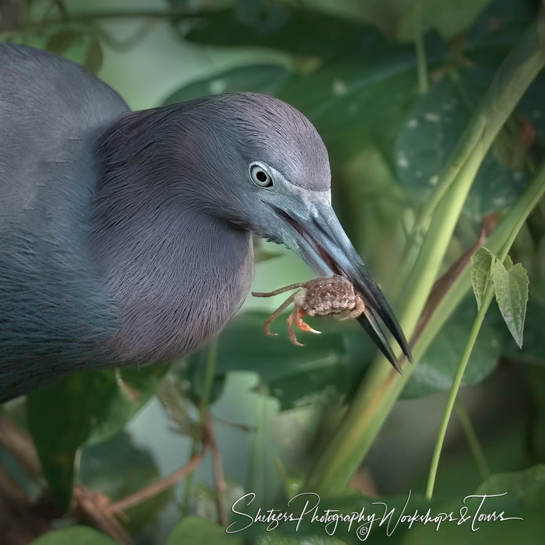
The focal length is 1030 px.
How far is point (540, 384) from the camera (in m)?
0.57
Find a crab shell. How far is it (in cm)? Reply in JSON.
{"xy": [326, 296], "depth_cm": 39.9}
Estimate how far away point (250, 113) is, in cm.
39.1
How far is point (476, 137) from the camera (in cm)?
43.0
